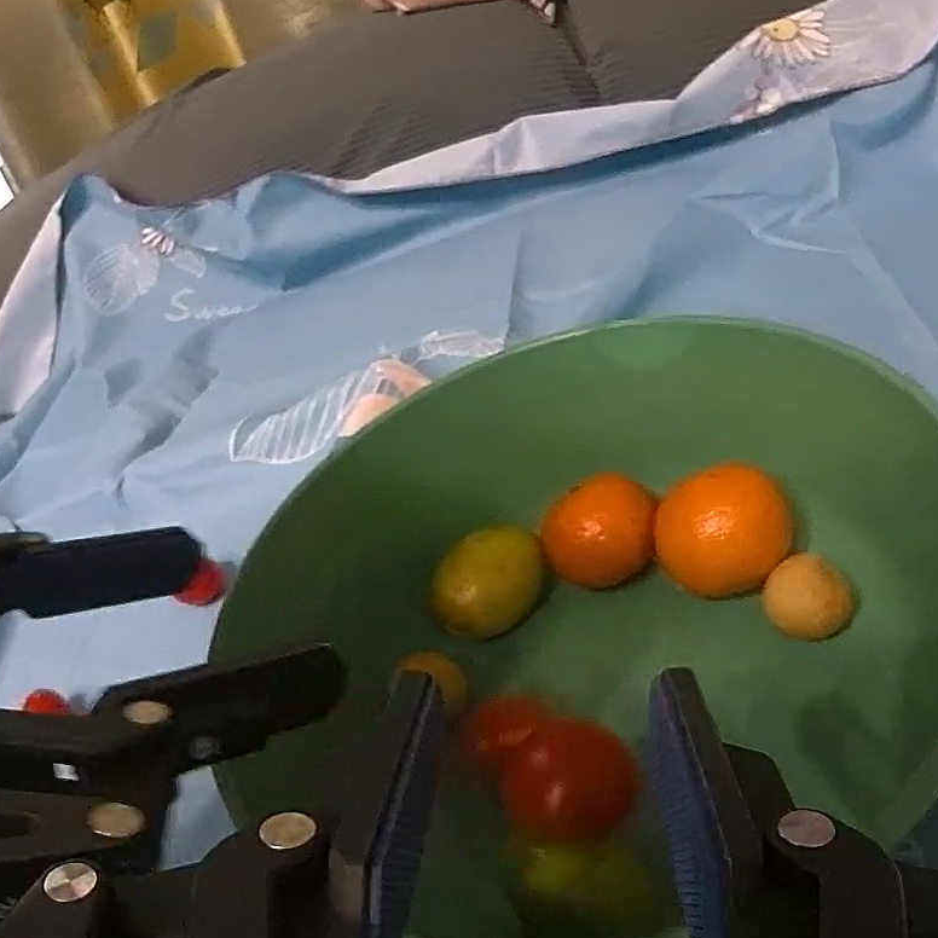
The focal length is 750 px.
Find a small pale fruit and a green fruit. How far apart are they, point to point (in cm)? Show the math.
Small pale fruit: at (808, 598), depth ≈ 21.2 cm
Green fruit: at (485, 588), depth ≈ 24.7 cm
Gap in the image plane ≈ 9.9 cm
Depth gap = 24.7 - 21.2 = 3.5 cm
Distance = sqrt(gap in the image plane^2 + depth gap^2) = sqrt(9.9^2 + 3.5^2) = 10.5 cm
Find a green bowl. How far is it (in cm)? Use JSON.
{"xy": [868, 718], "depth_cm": 18.9}
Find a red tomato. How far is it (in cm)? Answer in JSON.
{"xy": [572, 785], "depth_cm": 15.9}
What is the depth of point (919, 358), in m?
0.302
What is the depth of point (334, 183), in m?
0.552
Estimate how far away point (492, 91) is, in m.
0.547
